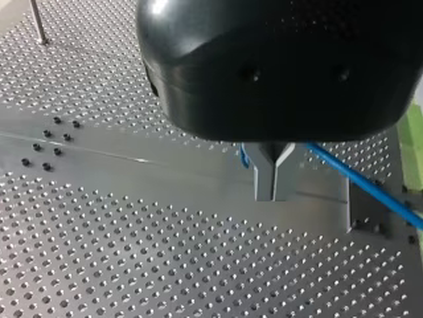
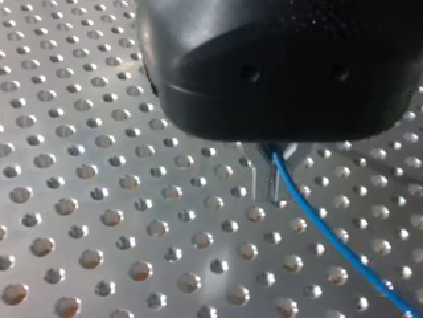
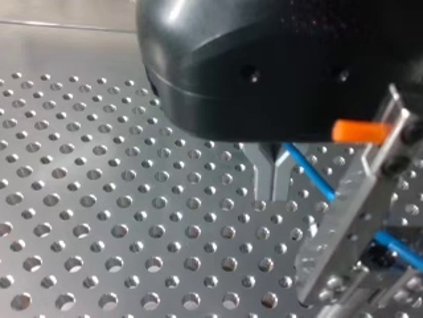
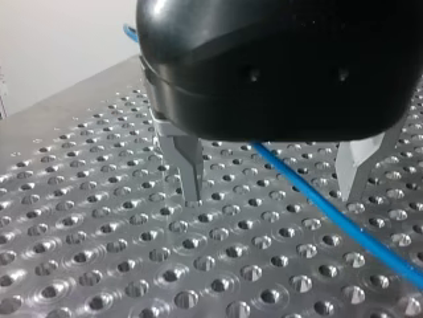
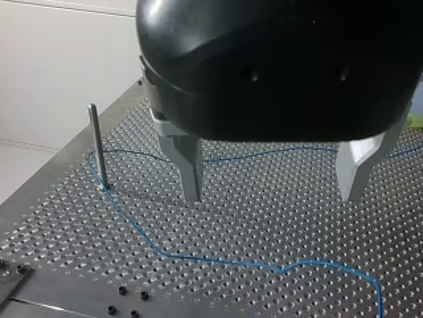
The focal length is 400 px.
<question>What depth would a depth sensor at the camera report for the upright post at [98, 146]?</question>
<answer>Its depth is about 26.0 in.</answer>
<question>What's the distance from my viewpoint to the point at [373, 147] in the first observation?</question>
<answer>Its depth is about 24.8 in.</answer>
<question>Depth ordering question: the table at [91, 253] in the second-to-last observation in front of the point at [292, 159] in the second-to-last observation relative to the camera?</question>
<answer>Yes</answer>
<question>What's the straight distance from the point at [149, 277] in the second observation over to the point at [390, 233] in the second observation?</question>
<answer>Roughly 4.5 in in a straight line.</answer>
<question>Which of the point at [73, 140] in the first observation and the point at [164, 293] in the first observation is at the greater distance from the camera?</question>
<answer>The point at [73, 140] in the first observation is further away.</answer>
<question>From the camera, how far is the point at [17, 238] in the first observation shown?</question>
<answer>19.3 in, roughly.</answer>
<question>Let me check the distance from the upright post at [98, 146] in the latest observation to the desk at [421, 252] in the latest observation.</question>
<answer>Looks like 21.0 in.</answer>
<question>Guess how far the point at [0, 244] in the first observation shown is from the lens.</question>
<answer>Its depth is about 19.1 in.</answer>
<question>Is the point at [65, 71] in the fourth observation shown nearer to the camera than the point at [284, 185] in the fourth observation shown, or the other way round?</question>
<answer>The point at [284, 185] in the fourth observation shown is the nearer one.</answer>
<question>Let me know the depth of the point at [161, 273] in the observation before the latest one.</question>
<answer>Approximately 6.4 in.</answer>
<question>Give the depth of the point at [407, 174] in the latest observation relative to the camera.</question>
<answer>Its depth is about 30.5 in.</answer>
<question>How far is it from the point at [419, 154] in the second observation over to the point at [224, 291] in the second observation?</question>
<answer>Looks like 5.5 in.</answer>
